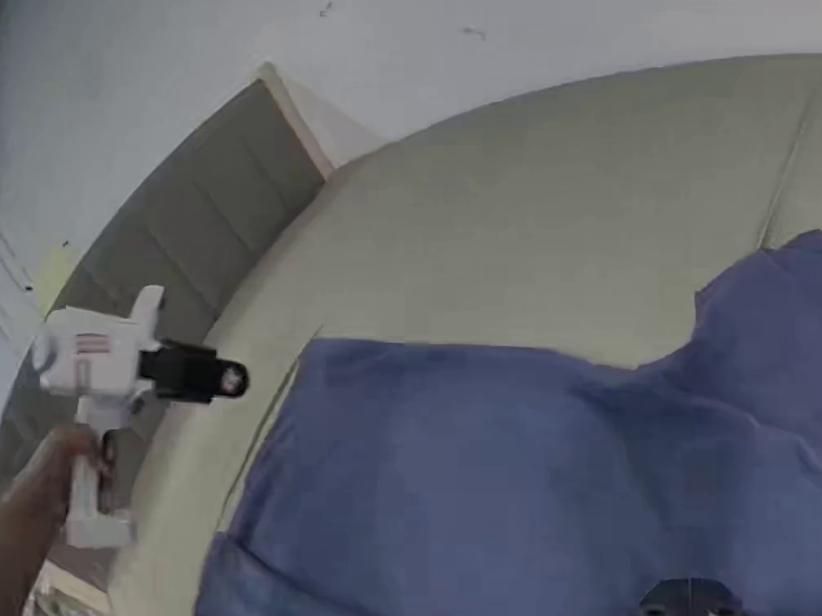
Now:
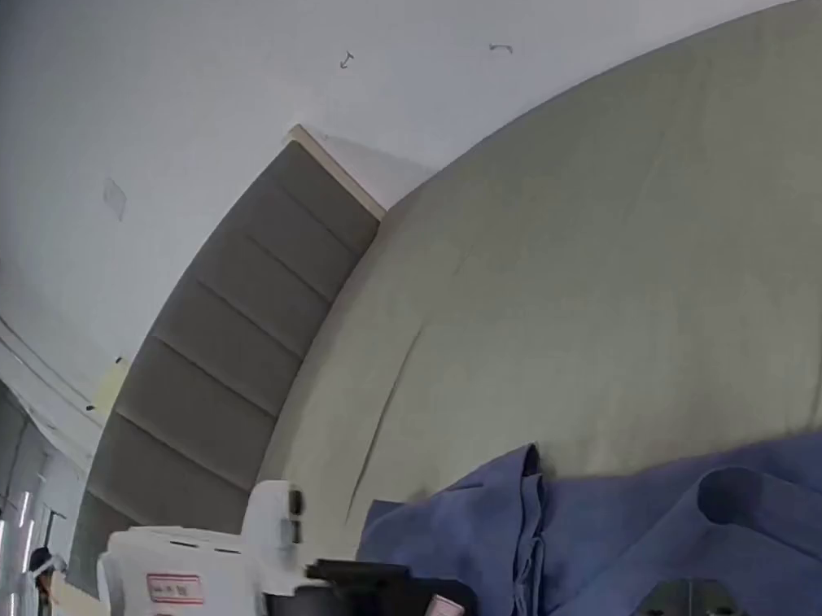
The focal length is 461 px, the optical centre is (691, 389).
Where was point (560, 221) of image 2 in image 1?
[458, 264]
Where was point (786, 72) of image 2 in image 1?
[737, 142]
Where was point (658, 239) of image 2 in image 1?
[532, 328]
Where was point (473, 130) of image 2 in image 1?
[432, 109]
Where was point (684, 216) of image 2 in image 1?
[565, 307]
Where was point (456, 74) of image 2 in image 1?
[428, 48]
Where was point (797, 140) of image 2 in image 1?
[711, 240]
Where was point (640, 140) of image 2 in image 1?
[564, 186]
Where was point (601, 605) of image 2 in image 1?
out of view
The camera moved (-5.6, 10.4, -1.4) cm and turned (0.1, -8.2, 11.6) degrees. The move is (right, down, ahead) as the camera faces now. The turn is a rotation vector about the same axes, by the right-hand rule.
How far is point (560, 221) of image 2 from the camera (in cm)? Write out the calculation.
Match in image 1: (458, 264)
Lens distortion: too large to triangulate
Estimated depth ≈ 49.1 cm
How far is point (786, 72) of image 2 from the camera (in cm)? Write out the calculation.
Match in image 1: (737, 142)
Lens distortion: too large to triangulate
Estimated depth ≈ 48.1 cm
